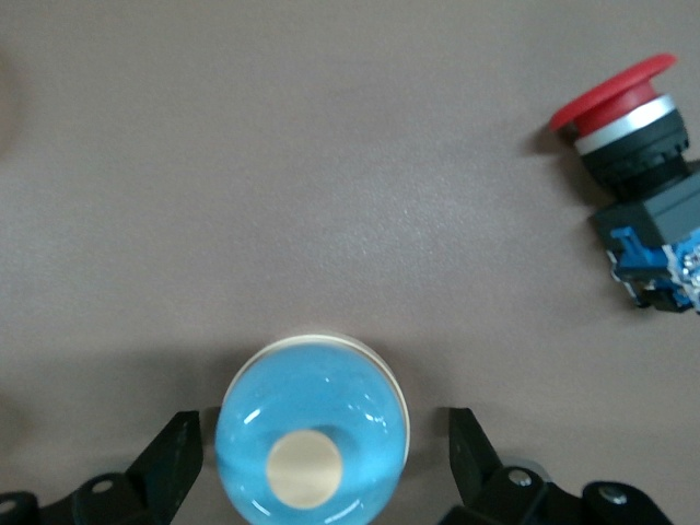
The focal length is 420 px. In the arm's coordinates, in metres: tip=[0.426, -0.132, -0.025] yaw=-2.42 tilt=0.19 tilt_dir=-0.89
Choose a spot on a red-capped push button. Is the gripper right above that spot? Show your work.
Red-capped push button: pixel (628, 90)
Going straight down, the gripper lands at: (324, 418)
Error right in the picture ≈ 0.096 m
Error up in the picture ≈ 0.107 m
Picture right, in the arm's axes = (cos(yaw), sin(yaw)) = (cos(-2.42), sin(-2.42)) = (-0.751, -0.661)
Picture up, in the arm's axes = (-sin(yaw), cos(yaw)) = (0.661, -0.751)
Move = error right × picture right + error up × picture up = 0.096 × (-0.751, -0.661) + 0.107 × (0.661, -0.751) = (-0.001, -0.144) m
Goal = tip + move = (0.426, -0.132) + (-0.001, -0.144) = (0.425, -0.276) m
Distance to move = √((-0.001)² + (-0.144)²) = 0.144 m
Lined up (within 0.02 m)? 0.144 ≥ 0.02, so no
